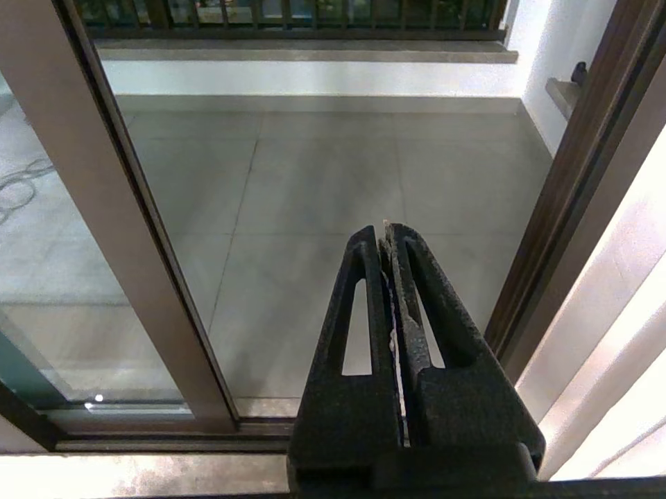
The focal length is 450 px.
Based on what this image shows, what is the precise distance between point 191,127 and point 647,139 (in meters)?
1.73

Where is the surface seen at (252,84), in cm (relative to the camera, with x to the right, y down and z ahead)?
(-36.5, -74.3, 199.3)

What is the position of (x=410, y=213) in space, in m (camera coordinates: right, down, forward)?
(0.257, -0.117, 1.452)

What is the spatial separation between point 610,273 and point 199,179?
140.9 cm

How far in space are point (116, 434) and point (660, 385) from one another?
117.8 cm

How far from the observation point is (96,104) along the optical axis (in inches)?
18.14

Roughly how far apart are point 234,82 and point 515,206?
4.363 feet

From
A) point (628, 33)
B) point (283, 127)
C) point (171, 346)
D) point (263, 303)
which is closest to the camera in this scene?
point (628, 33)

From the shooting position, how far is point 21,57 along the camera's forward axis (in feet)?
1.40

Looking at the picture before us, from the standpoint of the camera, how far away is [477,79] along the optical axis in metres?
1.92

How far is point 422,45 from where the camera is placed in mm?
1957

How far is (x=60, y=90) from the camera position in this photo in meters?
0.45

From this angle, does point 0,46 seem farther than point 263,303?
No

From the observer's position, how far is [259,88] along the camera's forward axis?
6.548 ft

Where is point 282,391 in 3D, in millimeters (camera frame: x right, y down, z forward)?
(-126, 353, 1083)

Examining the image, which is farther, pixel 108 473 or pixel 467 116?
pixel 467 116

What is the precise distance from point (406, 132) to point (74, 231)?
1.38 meters

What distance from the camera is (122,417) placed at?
1.07m

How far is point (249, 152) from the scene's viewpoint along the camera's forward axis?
5.558 ft

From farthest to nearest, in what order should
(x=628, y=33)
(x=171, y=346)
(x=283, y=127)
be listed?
(x=283, y=127)
(x=171, y=346)
(x=628, y=33)

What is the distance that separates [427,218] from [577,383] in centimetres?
91.8

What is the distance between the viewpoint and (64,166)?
1.708ft

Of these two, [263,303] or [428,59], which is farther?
[428,59]
